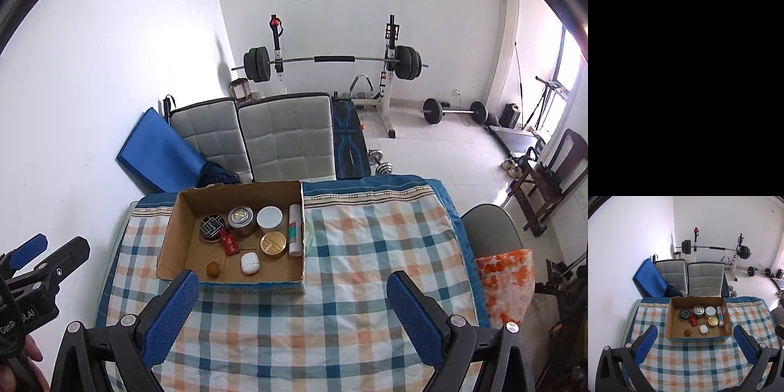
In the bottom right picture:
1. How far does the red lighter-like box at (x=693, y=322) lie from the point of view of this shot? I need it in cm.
About 53.6 cm from the camera.
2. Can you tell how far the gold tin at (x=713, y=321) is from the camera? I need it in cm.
Roughly 51.3 cm.
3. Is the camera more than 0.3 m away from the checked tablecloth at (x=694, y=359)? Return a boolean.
True
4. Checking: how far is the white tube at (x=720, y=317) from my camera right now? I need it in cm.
52.7 cm from the camera.
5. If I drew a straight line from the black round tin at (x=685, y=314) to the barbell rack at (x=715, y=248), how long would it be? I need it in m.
About 1.676 m.
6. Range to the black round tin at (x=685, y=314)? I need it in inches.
Roughly 22.1 in from the viewpoint.
